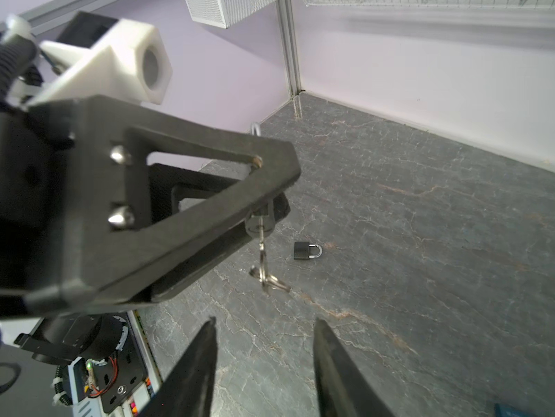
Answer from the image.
In gripper coordinates, the offset from the fingertips to the key @ x=261, y=235 is 0.0 cm to the left, 2.2 cm up and 3.4 cm forward.
